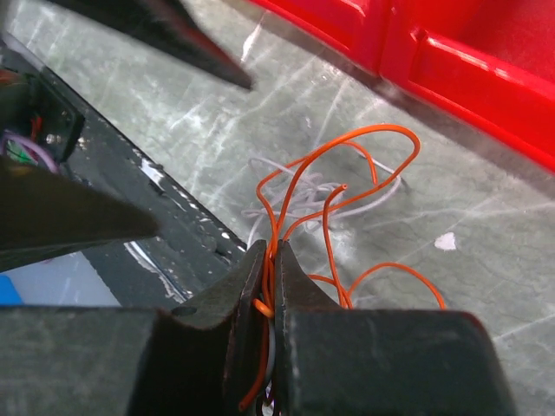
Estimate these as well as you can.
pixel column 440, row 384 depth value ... 0.029 m
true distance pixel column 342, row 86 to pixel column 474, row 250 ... 0.112 m
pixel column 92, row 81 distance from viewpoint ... 0.334 m
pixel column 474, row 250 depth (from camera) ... 0.159 m
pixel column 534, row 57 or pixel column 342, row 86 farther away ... pixel column 342, row 86
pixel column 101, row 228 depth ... 0.152 m
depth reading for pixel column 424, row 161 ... 0.172 m
